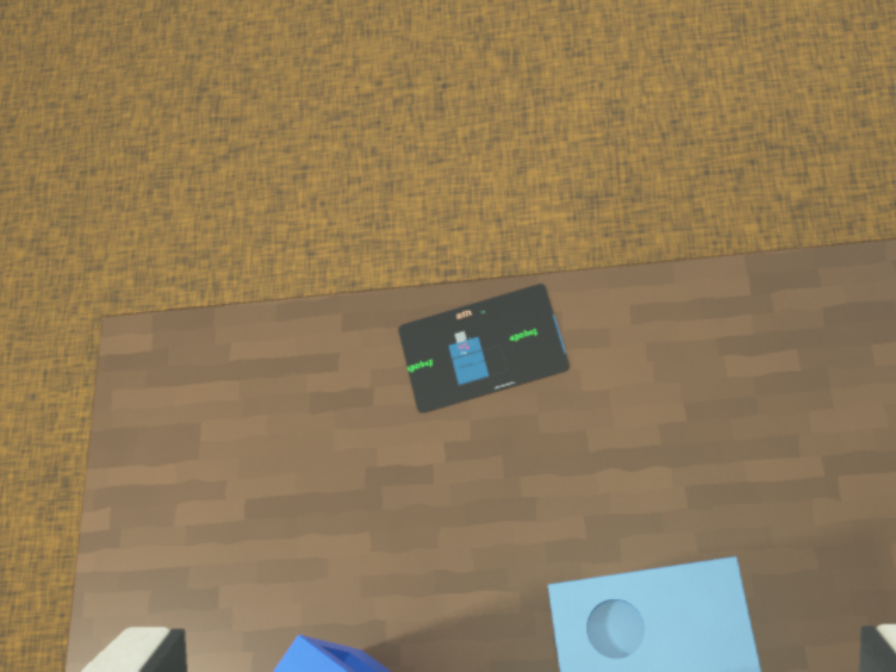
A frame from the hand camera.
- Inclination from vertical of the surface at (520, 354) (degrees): 90 degrees
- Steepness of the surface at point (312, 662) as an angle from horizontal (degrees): 0 degrees
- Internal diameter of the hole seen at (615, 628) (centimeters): 2.6 cm
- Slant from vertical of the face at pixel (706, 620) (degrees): 90 degrees
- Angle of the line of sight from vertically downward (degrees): 23 degrees
